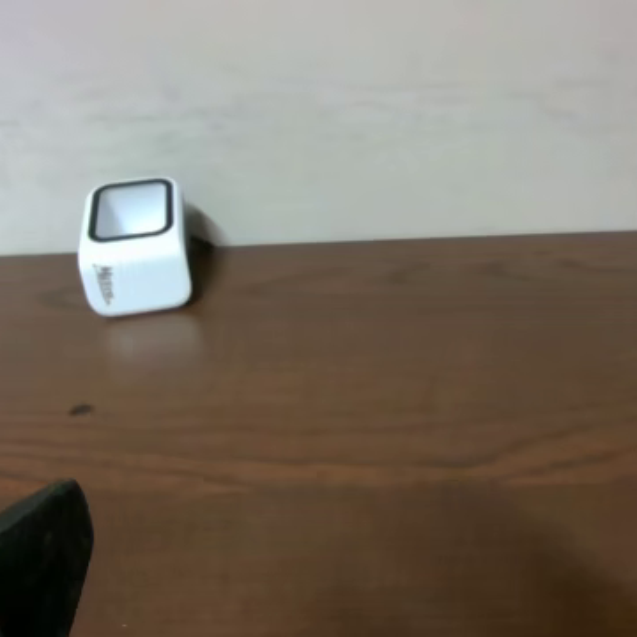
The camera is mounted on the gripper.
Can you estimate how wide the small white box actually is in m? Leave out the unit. 0.086
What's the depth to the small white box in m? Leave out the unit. 0.472
